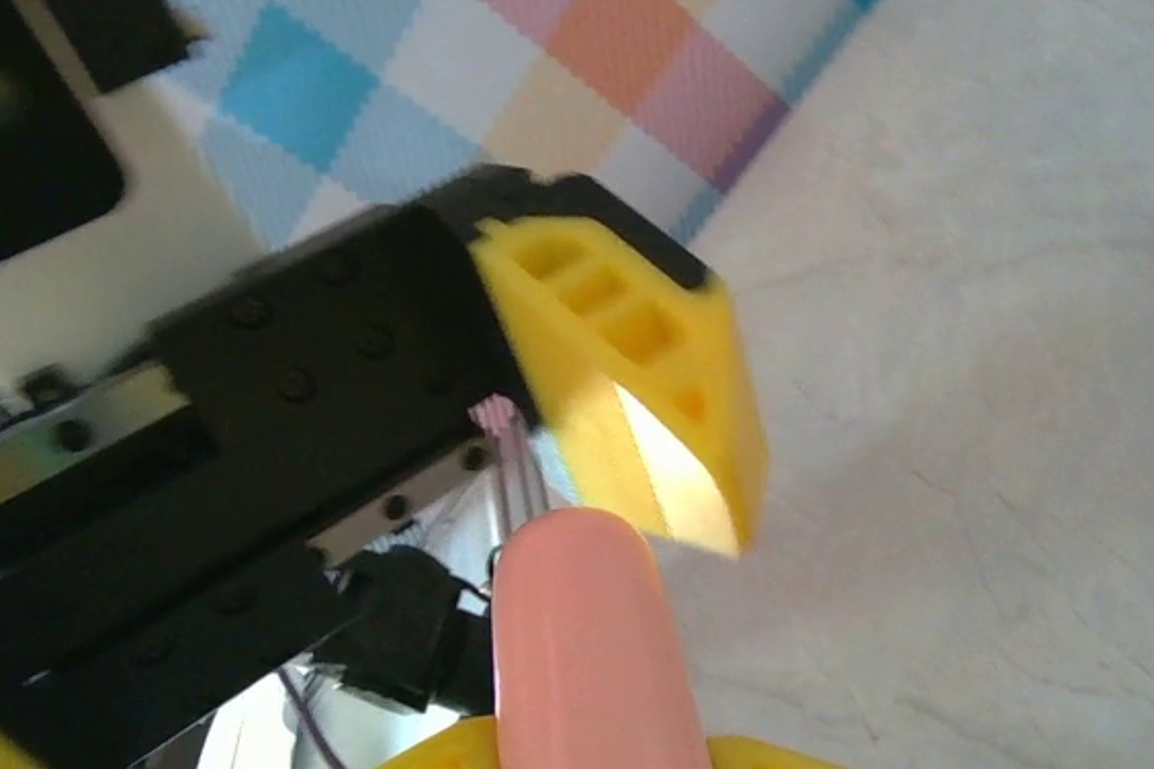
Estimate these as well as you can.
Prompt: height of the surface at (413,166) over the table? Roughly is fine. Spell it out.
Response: one hundred ninety-five millimetres

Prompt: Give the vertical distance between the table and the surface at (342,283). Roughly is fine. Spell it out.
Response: two hundred fifty-two millimetres

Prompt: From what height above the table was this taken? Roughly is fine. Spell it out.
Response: two hundred sixty-eight millimetres

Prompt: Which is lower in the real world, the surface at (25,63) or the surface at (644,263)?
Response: the surface at (644,263)

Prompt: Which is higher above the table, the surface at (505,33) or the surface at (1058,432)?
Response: the surface at (505,33)

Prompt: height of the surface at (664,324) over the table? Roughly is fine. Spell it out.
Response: two hundred thirteen millimetres

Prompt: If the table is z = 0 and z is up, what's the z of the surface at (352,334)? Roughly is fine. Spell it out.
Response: two hundred forty-six millimetres

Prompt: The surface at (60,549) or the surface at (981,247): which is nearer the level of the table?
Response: the surface at (981,247)

